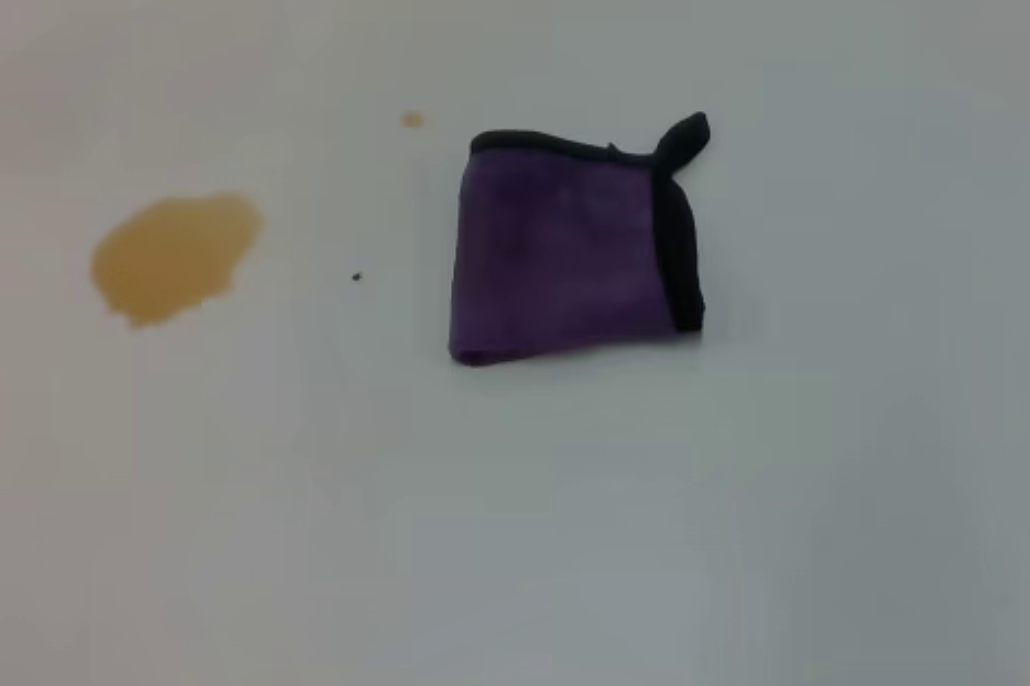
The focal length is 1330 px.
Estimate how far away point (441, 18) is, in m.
0.667
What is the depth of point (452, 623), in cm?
50.2
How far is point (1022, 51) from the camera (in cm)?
65.7
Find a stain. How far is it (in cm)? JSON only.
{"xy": [169, 259], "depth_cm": 58.9}
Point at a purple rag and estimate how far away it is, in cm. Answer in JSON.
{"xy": [577, 233], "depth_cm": 57.7}
